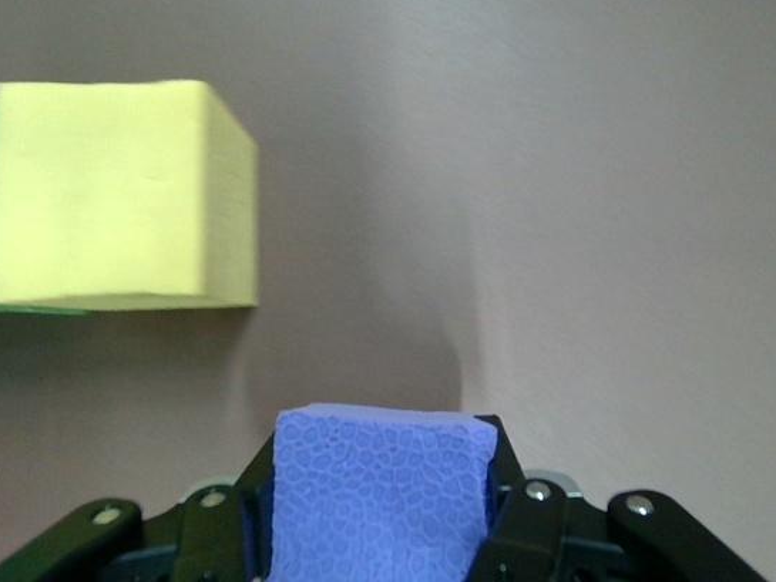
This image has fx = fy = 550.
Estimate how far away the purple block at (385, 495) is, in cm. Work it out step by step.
Actual size ≈ 4.7 cm
Endpoints: (275, 492), (484, 498)
Size in pixels = √((484 - 275)² + (498 - 492)²) = 209 px
Distance = focal length · actual size / size in pixels = 550 · 4.7 / 209 = 12.4 cm
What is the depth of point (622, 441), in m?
0.21
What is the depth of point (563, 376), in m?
0.21
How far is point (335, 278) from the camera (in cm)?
21.3
